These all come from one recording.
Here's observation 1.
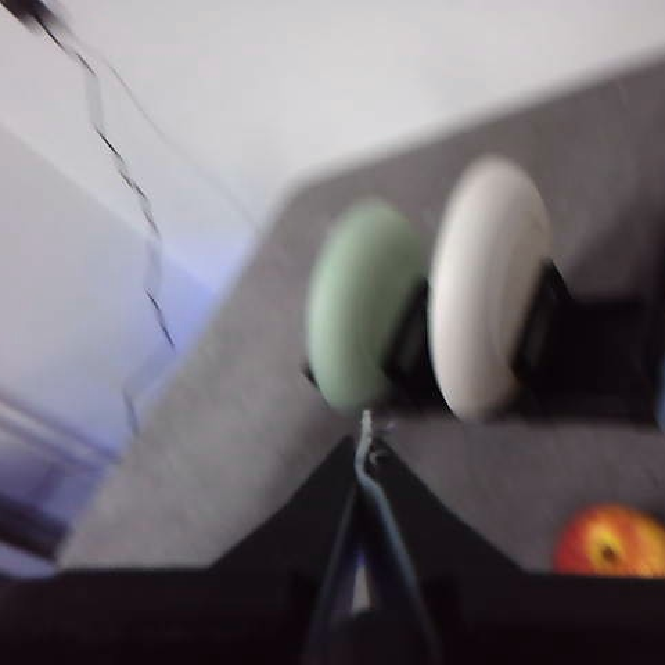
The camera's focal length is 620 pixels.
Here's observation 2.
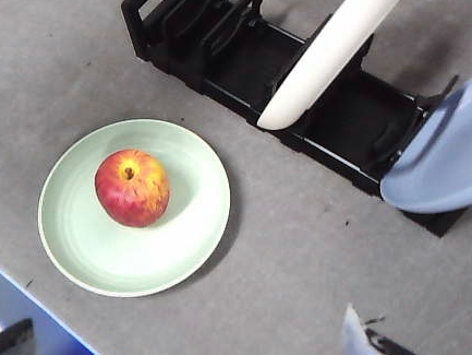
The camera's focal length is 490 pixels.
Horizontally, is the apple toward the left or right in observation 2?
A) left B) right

A)

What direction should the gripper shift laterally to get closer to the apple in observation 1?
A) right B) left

A)

